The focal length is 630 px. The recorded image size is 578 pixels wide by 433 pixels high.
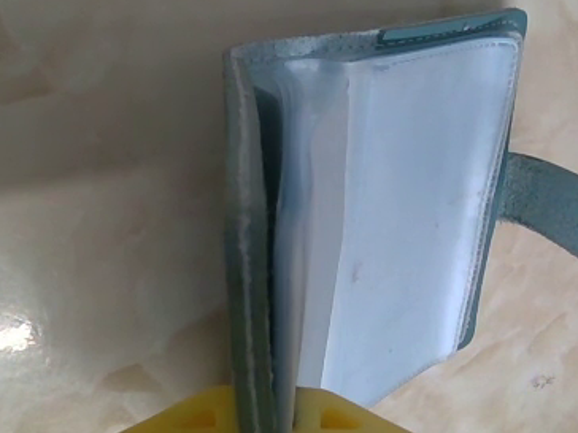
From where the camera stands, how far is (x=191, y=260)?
0.458 feet

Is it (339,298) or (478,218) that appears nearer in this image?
(339,298)

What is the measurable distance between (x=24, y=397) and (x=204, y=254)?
4.8 cm

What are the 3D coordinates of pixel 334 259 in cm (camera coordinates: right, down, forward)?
(1.0, 0.9, 13.7)

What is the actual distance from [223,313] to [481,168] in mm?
73

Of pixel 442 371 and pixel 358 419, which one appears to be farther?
pixel 442 371

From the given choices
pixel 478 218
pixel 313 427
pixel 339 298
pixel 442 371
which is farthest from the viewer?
pixel 442 371

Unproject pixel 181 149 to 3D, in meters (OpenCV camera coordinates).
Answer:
(-0.022, -0.014, 0.128)

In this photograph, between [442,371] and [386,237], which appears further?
[442,371]

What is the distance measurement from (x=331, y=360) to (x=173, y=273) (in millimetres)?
44

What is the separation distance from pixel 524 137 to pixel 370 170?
0.260 ft

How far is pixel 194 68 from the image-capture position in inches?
4.84

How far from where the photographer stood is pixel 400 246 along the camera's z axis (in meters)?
0.15

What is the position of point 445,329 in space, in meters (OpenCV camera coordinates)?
(0.043, 0.031, 0.177)

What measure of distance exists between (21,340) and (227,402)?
0.194 ft

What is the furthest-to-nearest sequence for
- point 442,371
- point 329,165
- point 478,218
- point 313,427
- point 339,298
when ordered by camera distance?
point 442,371
point 478,218
point 339,298
point 329,165
point 313,427

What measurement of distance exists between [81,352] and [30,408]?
16mm

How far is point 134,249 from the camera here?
5.14 inches

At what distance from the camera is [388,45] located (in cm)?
12.7

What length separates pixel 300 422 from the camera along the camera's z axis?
8.1cm

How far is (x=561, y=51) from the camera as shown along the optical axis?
18.4 cm

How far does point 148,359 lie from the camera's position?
0.469 ft

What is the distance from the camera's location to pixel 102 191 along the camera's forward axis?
0.12 metres
